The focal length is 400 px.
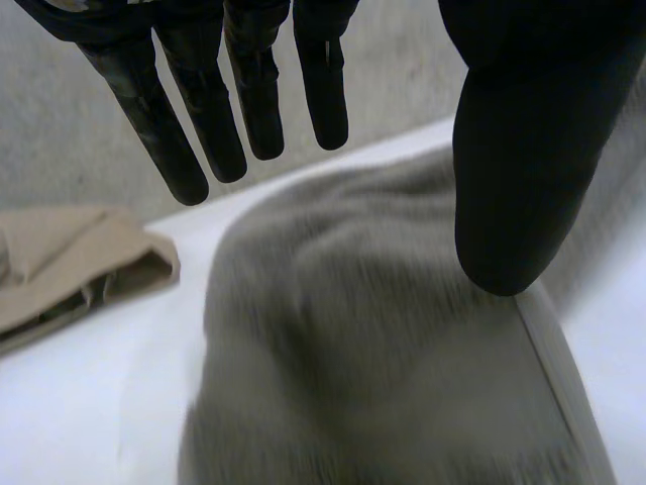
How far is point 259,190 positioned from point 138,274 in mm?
325

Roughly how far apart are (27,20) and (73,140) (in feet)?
0.525

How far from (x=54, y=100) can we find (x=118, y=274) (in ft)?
1.200

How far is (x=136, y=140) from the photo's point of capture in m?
0.623

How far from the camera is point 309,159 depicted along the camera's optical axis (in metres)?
0.740

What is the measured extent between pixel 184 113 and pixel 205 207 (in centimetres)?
15.4

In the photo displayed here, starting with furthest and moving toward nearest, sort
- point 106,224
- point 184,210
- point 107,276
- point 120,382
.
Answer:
point 184,210 → point 106,224 → point 107,276 → point 120,382

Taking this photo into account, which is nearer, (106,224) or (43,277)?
(43,277)

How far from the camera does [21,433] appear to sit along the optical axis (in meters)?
0.238

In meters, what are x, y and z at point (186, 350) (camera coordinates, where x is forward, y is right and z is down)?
(0.278, -0.097, 0.073)

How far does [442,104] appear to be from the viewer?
81.6 cm

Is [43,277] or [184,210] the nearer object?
[43,277]

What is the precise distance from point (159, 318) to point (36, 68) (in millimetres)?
468

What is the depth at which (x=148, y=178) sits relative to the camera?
0.646 metres

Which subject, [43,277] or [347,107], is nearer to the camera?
[43,277]

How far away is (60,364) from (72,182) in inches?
16.14

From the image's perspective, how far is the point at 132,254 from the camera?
34.4 centimetres

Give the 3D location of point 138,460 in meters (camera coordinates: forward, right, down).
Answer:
(0.208, -0.098, 0.114)

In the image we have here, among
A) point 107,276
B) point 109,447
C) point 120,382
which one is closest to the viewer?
point 109,447

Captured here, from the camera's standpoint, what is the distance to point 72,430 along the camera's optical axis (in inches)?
9.16

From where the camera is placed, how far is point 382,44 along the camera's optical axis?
2.397 ft

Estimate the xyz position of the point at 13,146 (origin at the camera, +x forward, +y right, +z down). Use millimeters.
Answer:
(566, -447, -144)

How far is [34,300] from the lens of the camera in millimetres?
329
